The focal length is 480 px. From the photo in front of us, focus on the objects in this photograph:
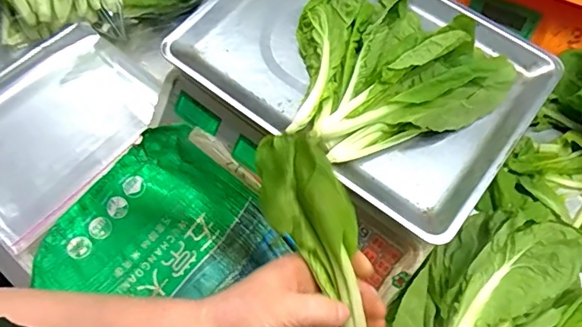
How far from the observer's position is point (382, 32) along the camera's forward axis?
0.481m

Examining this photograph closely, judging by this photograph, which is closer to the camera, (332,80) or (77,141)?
(332,80)

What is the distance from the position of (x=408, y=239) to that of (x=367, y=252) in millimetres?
44

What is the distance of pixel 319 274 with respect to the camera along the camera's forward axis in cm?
36.0

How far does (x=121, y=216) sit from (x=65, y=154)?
0.111 m

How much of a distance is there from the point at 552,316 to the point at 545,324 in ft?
0.036

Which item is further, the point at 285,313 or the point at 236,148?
the point at 236,148

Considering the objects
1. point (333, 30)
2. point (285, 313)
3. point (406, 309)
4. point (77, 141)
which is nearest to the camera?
point (285, 313)

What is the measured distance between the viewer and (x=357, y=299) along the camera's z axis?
0.352 m

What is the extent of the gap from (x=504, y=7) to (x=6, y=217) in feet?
2.015

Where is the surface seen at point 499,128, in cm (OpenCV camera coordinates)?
(20.2, -3.4, 46.2)

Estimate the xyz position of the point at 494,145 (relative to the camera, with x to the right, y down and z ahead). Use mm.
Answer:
(191, -17, 448)

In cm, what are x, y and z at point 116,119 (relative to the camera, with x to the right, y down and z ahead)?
(-20.7, -5.2, 58.7)

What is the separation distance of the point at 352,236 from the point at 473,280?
0.178 meters

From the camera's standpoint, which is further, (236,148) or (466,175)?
(236,148)

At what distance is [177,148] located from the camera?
536mm

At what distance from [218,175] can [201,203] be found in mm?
38

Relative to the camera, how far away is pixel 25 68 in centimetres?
60.4

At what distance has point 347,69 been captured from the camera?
1.559 feet

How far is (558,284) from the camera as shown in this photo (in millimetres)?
440

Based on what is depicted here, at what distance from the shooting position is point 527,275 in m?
0.445

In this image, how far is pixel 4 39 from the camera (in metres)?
0.634

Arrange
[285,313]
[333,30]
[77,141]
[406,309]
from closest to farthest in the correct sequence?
1. [285,313]
2. [406,309]
3. [333,30]
4. [77,141]
